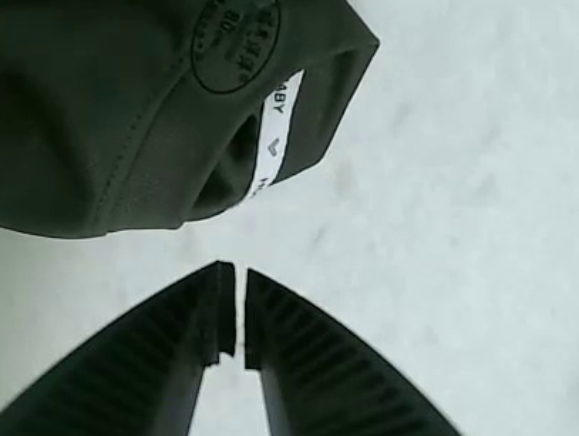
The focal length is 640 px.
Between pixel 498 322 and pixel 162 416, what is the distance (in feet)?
0.48

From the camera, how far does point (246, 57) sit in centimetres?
15.7

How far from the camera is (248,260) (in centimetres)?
20.6

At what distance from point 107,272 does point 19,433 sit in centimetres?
12.3

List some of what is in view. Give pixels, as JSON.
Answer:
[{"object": "white neck label", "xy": [278, 128]}]

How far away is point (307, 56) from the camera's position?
16.2cm

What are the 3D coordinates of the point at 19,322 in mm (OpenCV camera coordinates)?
(-89, 34, 210)

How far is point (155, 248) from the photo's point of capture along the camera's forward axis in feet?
0.67

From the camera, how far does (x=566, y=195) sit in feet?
0.66

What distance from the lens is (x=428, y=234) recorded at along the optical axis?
0.20 meters

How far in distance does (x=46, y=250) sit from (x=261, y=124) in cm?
8.8

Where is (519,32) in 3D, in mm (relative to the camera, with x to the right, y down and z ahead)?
(67, -54, 188)

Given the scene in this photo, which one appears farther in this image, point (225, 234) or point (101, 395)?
point (225, 234)

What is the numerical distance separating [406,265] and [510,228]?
3.4 centimetres

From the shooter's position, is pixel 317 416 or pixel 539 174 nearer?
pixel 317 416

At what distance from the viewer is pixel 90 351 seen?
0.10 m

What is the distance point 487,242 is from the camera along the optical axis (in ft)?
0.68

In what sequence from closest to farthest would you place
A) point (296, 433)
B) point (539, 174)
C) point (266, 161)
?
point (296, 433) → point (266, 161) → point (539, 174)
